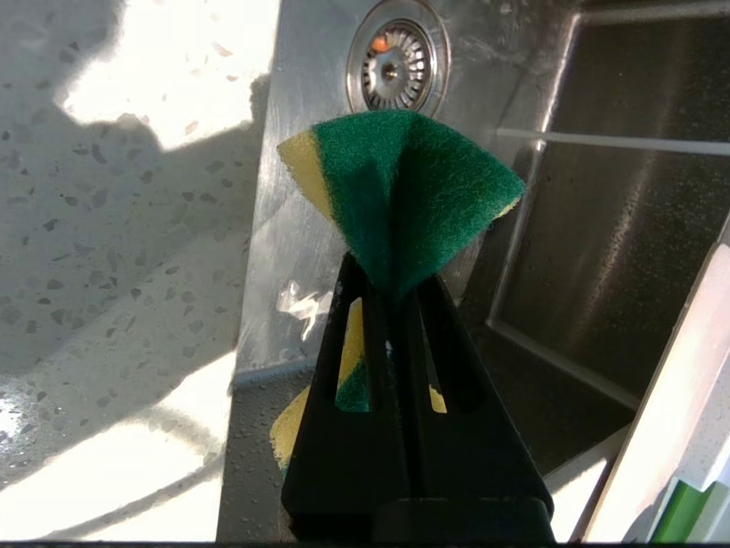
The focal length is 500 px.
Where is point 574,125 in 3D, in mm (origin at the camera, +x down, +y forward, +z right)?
(-159, 542, 224)

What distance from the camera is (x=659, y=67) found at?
481mm

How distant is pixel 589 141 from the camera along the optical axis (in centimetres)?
53.3

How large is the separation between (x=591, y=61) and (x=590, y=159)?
0.326 feet

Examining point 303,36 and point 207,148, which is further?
point 303,36

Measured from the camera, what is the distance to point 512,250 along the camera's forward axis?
23.75 inches

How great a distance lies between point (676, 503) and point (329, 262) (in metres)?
0.72

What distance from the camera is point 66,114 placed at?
87 mm

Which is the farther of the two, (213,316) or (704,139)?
(704,139)

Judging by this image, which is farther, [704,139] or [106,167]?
[704,139]

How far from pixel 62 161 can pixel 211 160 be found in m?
0.03

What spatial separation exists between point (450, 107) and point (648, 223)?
230 mm

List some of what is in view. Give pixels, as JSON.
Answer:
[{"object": "green-and-yellow sponge", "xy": [410, 182]}]

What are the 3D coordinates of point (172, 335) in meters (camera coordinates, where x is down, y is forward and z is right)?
(0.015, 0.117, -0.046)

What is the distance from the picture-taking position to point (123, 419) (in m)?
0.12

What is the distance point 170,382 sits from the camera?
0.12 meters

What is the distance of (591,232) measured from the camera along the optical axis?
541 mm

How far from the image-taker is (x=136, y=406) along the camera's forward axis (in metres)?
0.12
